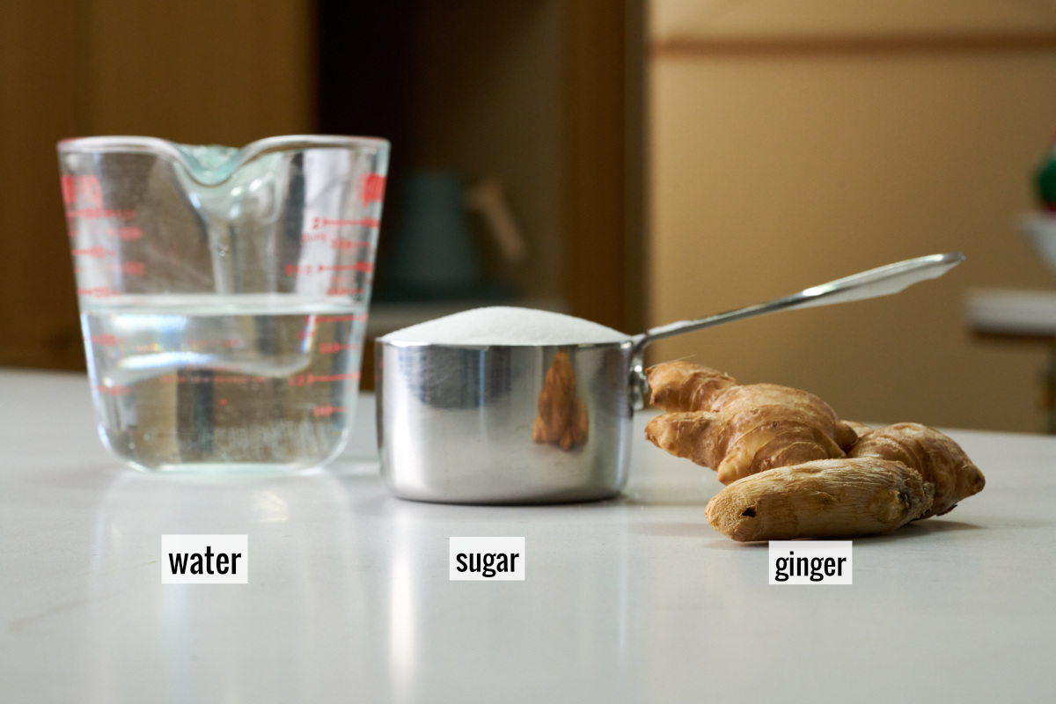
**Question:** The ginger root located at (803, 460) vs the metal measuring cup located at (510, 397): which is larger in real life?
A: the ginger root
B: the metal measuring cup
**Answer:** B

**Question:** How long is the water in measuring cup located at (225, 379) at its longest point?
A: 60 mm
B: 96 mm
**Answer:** B

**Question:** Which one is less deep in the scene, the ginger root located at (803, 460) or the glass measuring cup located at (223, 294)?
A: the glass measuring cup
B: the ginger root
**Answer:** B

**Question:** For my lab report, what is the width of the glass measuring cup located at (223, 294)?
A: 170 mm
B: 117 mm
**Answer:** B

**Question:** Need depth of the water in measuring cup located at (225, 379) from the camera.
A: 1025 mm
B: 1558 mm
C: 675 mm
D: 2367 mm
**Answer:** C

